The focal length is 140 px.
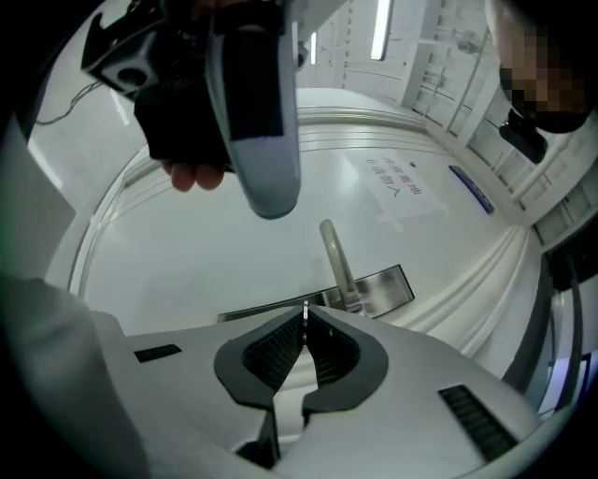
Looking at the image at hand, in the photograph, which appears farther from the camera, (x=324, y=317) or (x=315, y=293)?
(x=315, y=293)

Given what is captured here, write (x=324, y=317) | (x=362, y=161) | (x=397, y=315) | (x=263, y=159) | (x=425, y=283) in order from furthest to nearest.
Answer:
(x=362, y=161) → (x=425, y=283) → (x=397, y=315) → (x=324, y=317) → (x=263, y=159)

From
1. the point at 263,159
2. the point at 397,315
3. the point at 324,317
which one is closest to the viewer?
the point at 263,159

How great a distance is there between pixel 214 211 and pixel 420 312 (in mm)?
464

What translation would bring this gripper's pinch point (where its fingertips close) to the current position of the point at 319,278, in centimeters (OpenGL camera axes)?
(3.6, -1.4, -12.2)

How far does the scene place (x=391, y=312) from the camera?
0.613 feet

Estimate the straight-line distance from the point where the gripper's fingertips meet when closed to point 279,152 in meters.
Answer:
0.103

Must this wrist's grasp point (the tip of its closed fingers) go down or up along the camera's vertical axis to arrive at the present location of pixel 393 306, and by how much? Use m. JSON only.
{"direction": "down", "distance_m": 0.057}

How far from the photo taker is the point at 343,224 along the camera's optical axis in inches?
11.08

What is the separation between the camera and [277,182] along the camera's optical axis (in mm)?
58

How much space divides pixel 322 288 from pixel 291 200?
18.8 cm

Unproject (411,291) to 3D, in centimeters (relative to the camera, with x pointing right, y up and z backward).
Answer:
(19.5, -9.5, -20.5)

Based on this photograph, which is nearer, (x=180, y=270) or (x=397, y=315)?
(x=397, y=315)

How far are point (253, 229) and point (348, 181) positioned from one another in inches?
10.71

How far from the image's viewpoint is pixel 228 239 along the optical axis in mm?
270

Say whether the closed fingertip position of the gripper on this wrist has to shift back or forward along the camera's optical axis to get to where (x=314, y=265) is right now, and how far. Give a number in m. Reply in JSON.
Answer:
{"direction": "forward", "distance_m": 0.134}

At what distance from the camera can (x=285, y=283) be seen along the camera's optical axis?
0.738 ft

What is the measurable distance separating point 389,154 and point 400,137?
301 mm

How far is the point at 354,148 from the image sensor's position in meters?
0.451

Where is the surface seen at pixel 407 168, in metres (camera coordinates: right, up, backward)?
(0.370, 0.241, -0.397)

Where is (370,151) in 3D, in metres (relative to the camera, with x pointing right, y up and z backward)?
(0.253, 0.320, -0.445)

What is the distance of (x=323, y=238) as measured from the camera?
205 mm

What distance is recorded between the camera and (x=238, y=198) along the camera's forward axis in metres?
0.327

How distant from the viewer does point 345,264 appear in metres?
0.175

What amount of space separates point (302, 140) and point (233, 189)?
1.082 feet

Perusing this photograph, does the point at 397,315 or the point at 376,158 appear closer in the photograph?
the point at 397,315

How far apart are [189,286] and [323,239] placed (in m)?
0.263
